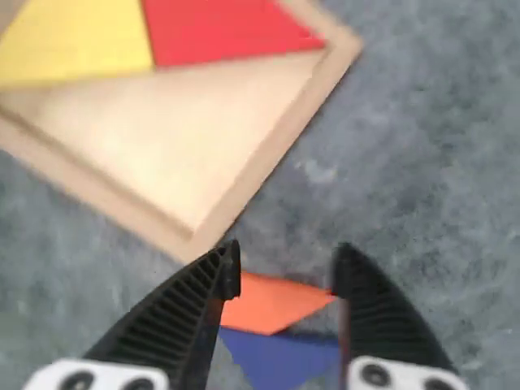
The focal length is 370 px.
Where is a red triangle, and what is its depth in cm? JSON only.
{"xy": [192, 32], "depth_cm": 14.4}
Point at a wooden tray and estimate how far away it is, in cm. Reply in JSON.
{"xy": [168, 150], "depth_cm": 15.5}
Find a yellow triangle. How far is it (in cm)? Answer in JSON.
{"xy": [58, 41], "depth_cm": 14.3}
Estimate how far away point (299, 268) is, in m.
0.172
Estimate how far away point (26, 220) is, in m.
0.153
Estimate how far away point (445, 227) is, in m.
0.179
